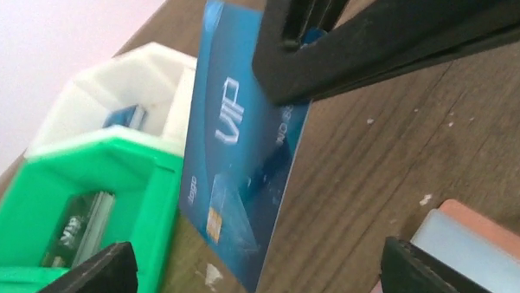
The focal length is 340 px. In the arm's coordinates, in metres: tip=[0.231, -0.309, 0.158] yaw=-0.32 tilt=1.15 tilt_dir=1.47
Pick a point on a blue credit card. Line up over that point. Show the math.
Blue credit card: at (242, 139)
Spot straight below the gripper: (273, 271)
Offset right in the picture ≈ 0.002 m
Offset up in the picture ≈ 0.032 m
Picture right, in the arm's axes = (cos(yaw), sin(yaw)) = (cos(-0.32), sin(-0.32)) = (0.949, -0.315)
Picture up, in the arm's axes = (-sin(yaw), cos(yaw)) = (0.315, 0.949)
Move = offset right × picture right + offset up × picture up = 0.002 × (0.949, -0.315) + 0.032 × (0.315, 0.949) = (0.012, 0.030) m
Goal = tip + move = (0.231, -0.309) + (0.012, 0.030) = (0.243, -0.279) m
Length of the move = √(0.012² + 0.030²) = 0.032 m
Already lined up (within 0.02 m)? 0.032 ≥ 0.02, so no
